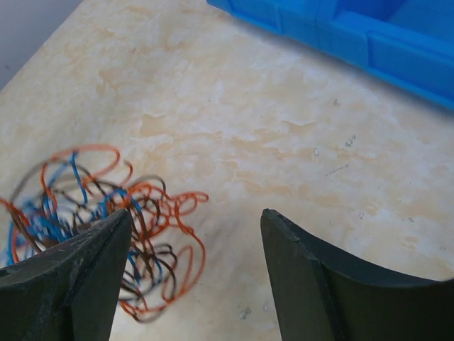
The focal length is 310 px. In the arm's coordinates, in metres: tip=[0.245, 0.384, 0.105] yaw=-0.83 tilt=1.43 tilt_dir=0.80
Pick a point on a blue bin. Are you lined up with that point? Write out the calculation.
Blue bin: pixel (428, 44)
Going straight down, the gripper lands at: (247, 261)
Gap right in the picture ≈ 0.134 m
Gap up in the picture ≈ 0.097 m
Picture right, in the arm's axes = (cos(yaw), sin(yaw)) = (cos(-0.83), sin(-0.83)) = (0.675, -0.738)
Picture up, in the arm's axes = (-sin(yaw), cos(yaw)) = (0.738, 0.675)
Move = gap right × picture right + gap up × picture up = 0.134 × (0.675, -0.738) + 0.097 × (0.738, 0.675) = (0.162, -0.033) m
Target = tip + move = (0.245, 0.384) + (0.162, -0.033) = (0.407, 0.351) m
Distance to move = √(0.162² + (-0.033)²) = 0.165 m
Lined up (within 0.02 m)? 0.165 ≥ 0.02, so no
